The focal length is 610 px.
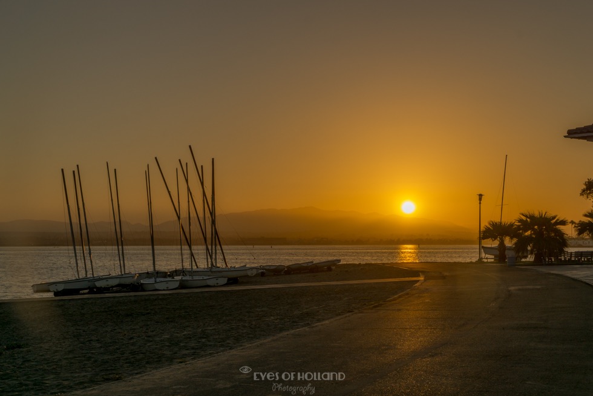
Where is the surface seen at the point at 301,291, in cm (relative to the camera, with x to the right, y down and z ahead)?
(25, 454, 2966)

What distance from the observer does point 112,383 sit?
972 centimetres

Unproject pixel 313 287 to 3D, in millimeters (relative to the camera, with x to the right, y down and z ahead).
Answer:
(870, 4700, 31927)

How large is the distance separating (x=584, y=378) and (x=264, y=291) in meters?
23.3

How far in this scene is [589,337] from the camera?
12.1 metres

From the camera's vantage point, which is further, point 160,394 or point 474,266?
point 474,266

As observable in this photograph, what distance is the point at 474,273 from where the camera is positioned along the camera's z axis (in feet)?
120

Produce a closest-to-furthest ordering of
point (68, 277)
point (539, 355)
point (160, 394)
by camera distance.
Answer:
point (160, 394), point (539, 355), point (68, 277)

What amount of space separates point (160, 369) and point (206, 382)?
1.87 metres

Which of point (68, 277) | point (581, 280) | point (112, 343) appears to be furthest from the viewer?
point (68, 277)

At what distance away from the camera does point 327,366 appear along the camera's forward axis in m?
10.1

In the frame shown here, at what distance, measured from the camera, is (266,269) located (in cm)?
5773

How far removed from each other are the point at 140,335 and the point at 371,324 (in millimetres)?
6485

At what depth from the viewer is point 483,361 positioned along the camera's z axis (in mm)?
10084

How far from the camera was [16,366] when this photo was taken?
1310 centimetres

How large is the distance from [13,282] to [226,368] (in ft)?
184

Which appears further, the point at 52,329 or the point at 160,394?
the point at 52,329

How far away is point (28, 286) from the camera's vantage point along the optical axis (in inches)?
2144

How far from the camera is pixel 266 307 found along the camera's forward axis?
23.3 meters

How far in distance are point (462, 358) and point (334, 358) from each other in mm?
2182

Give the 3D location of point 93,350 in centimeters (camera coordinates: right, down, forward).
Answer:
(-493, 370, 1485)

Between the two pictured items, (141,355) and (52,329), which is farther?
(52,329)

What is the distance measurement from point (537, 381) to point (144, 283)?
35.2 meters
